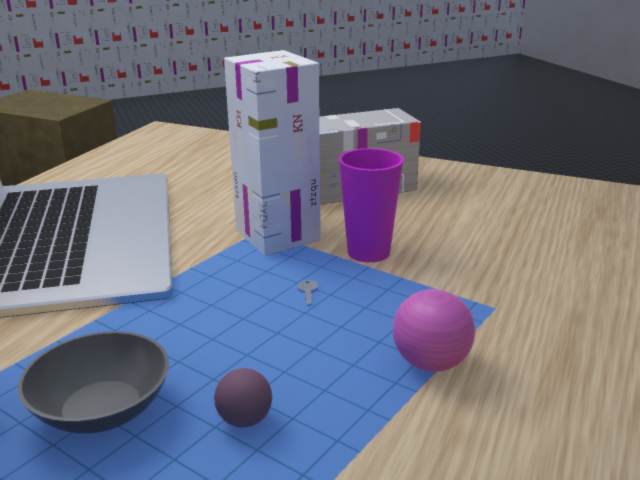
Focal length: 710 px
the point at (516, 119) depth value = 130 inches
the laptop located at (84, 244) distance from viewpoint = 30 inches
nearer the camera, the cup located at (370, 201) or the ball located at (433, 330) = The ball
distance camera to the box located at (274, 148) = 28 inches
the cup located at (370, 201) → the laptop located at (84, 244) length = 12 inches
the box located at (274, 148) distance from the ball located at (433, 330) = 11 inches
